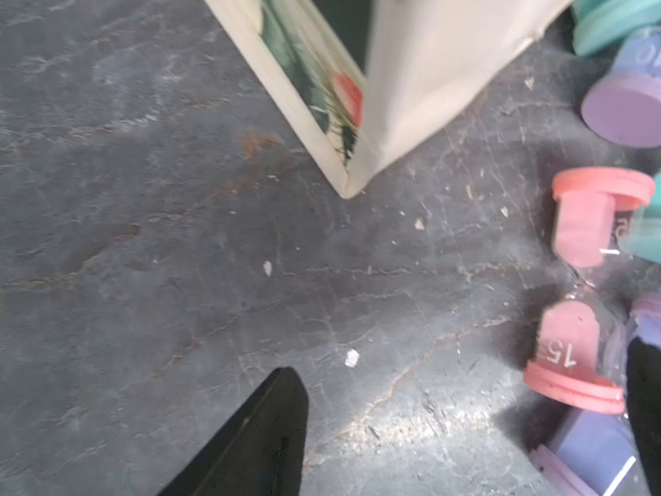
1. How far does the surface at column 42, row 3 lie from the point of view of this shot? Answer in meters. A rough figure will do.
0.18 meters
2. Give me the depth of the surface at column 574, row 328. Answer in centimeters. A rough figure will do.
17 centimeters
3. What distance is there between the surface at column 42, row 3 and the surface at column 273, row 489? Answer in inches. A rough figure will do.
9 inches
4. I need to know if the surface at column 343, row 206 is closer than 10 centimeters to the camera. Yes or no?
No
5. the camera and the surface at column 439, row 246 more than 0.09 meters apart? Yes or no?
Yes
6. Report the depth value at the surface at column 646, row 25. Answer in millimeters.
165 millimeters
